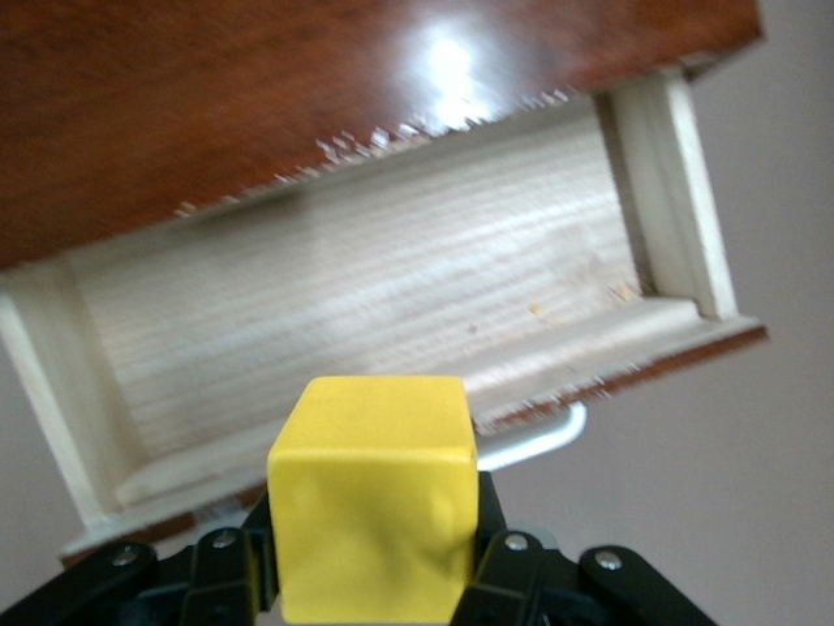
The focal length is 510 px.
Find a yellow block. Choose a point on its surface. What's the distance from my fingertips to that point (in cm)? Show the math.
Where the fingertips would meet: pixel (386, 498), depth ≈ 16.4 cm
Yellow block: pixel (372, 470), depth ≈ 12.3 cm
Ahead = object depth − fingertip depth = 12.3 − 16.4 = -4.1 cm
Right of the fingertips ≈ -0.1 cm
Down from the fingertips ≈ -2.2 cm
Distance = √(ahead² + right² + down²) = √((-4.1)² + (-0.1)² + (-2.2)²) = 4.7 cm
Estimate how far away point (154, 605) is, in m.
0.103
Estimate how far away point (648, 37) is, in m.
0.190
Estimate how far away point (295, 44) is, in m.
0.178
